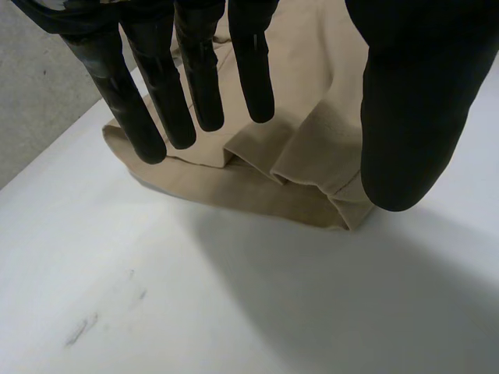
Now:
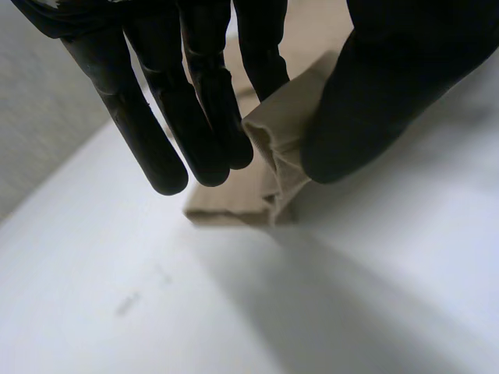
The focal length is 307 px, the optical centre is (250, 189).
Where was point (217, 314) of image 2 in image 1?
[211, 358]
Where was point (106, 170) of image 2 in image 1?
[88, 144]
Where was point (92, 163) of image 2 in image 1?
[76, 137]
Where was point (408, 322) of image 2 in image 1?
out of view
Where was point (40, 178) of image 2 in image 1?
[20, 157]
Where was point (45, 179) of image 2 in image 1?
[26, 158]
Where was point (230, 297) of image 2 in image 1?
[234, 327]
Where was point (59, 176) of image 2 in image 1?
[41, 154]
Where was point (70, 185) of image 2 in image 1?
[49, 163]
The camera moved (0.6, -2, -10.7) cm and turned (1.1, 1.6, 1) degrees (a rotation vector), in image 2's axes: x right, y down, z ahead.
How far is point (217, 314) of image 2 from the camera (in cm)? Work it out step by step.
Same point in image 1: (211, 358)
Lens distortion: small
With the camera's turn undone = (211, 358) rotated by (-1.1, -1.6, -1) degrees = (205, 367)
Disparity in y = 367 - 314 = 53 px
Pixels from centre = 367 - 189 = 178 px
Depth = (focal length * move down - pixels from centre * move ahead) / disparity = (307 * (-2) - 178 * (-10.7)) / 53 = (-614 - (-1904.6)) / 53 = 1290.6 / 53 = 24.4 cm
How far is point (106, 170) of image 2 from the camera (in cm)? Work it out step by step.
Same point in image 1: (88, 144)
Lens distortion: small
With the camera's turn undone = (88, 144) rotated by (-1.1, -1.6, -1) degrees = (77, 152)
Disparity in x = 77 - 106 = -29 px
Pixels from centre = 77 - 250 = -173 px
Depth = (focal length * move right - pixels from centre * move ahead) / disparity = (307 * 0.6 - (-173) * (-10.7)) / (-29) = (184.2 - 1851.1) / (-29) = -1666.9 / (-29) = 57.5 cm
